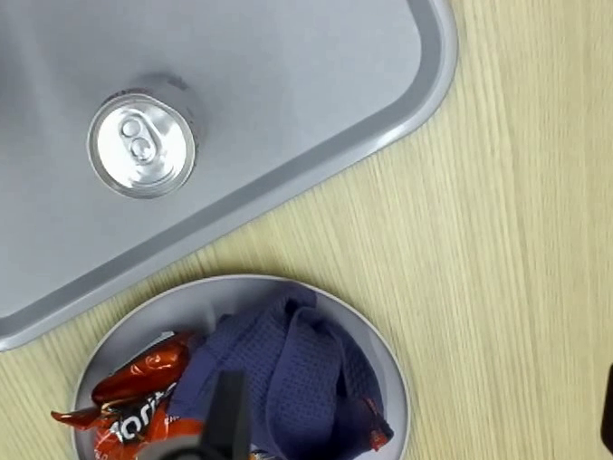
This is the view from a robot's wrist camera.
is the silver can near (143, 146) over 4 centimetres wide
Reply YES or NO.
YES
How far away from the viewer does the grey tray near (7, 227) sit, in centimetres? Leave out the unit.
45.2
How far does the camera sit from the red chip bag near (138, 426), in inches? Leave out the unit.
17.5
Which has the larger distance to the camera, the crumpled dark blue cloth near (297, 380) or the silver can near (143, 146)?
crumpled dark blue cloth
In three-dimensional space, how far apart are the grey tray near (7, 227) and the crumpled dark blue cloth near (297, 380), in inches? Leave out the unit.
8.8
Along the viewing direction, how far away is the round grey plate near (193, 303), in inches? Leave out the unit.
19.0
